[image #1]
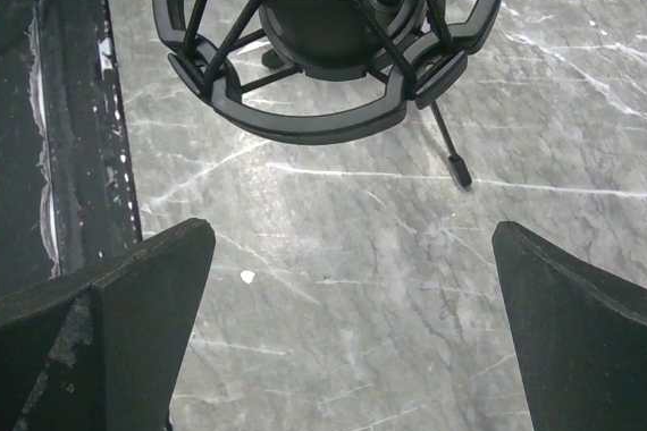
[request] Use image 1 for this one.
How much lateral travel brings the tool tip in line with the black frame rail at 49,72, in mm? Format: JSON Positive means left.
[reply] {"left_mm": 261}
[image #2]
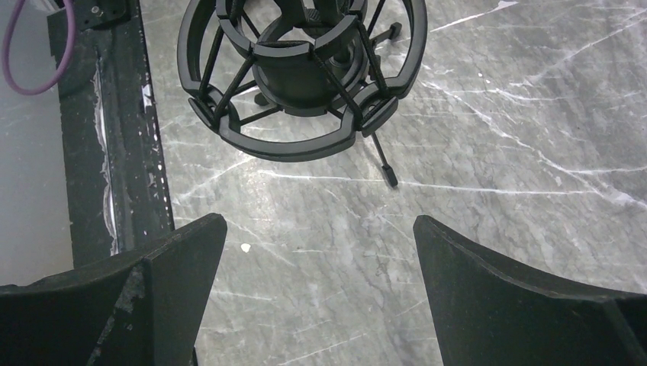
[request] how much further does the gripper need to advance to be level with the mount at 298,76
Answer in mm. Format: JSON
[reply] {"estimate_mm": 21}
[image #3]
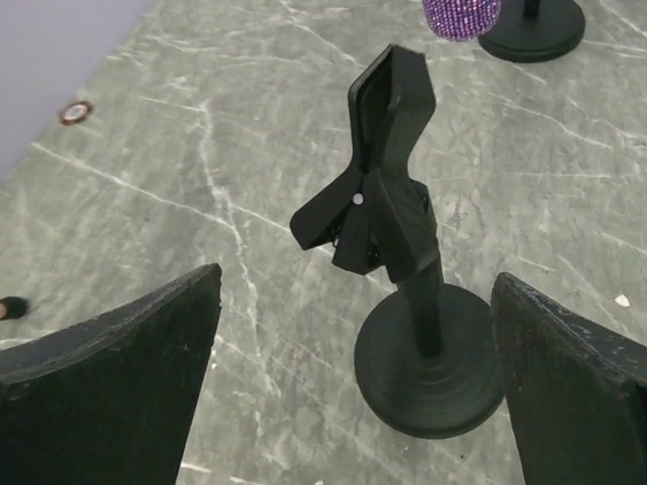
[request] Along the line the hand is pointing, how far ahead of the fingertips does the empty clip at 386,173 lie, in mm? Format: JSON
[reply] {"estimate_mm": 38}
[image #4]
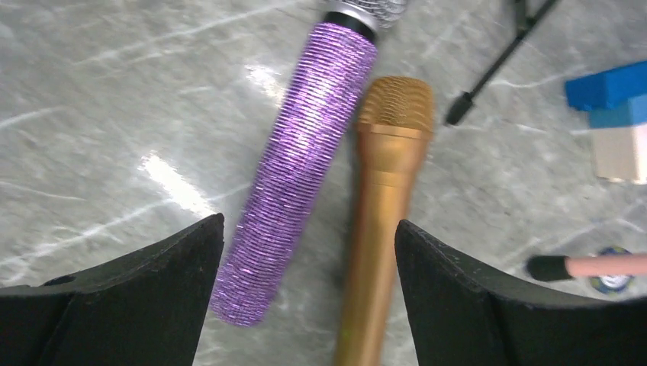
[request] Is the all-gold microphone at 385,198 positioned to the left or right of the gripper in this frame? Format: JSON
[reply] {"estimate": "right"}
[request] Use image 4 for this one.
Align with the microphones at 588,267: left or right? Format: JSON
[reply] {"estimate": "right"}
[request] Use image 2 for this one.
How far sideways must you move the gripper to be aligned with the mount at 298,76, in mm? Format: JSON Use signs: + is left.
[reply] {"left_mm": 5}
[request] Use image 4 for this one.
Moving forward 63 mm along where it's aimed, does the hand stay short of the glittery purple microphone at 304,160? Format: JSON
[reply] {"estimate": false}
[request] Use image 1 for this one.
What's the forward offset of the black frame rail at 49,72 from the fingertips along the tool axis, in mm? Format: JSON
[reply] {"estimate_mm": 244}
